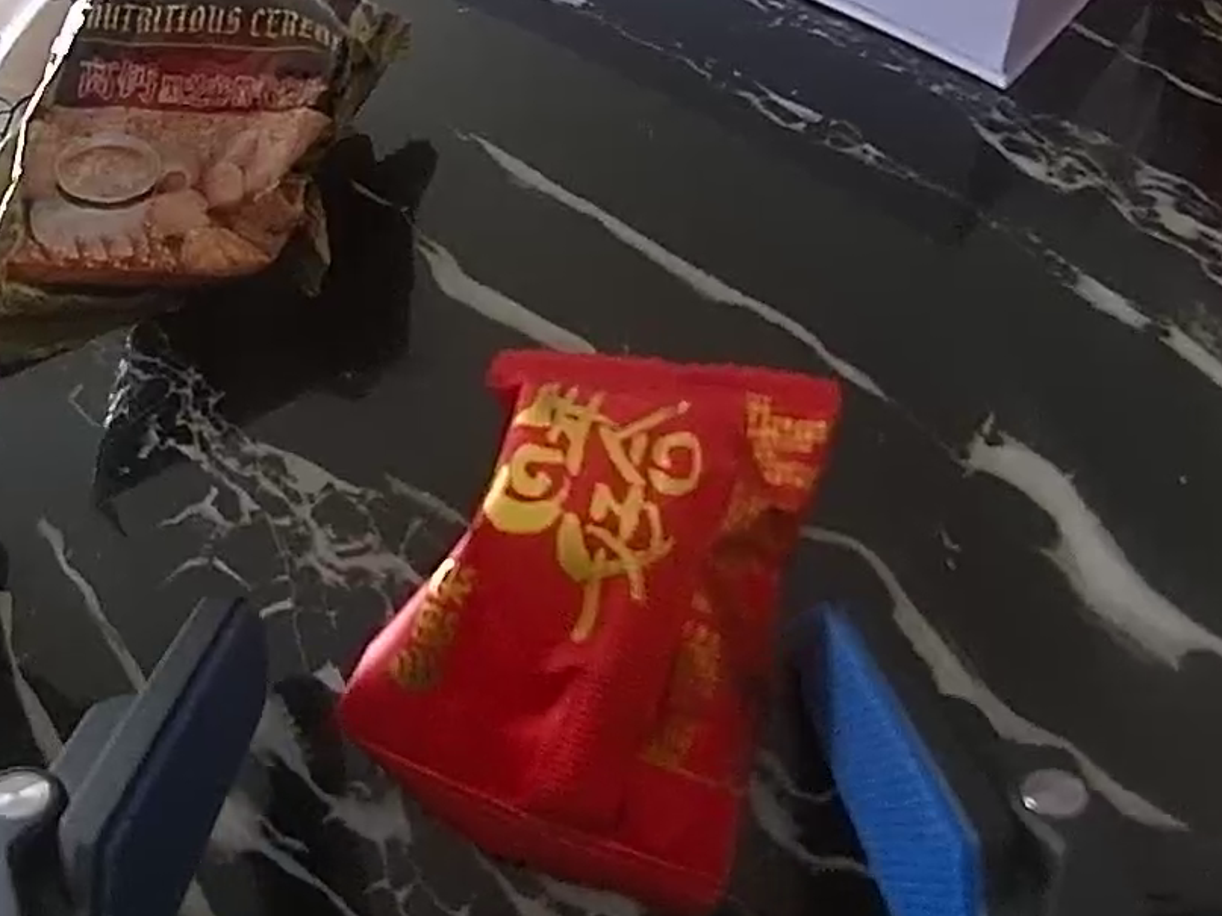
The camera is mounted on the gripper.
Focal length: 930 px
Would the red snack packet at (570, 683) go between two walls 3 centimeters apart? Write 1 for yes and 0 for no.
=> 0
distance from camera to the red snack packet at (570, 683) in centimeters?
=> Approximately 10.5 centimeters.
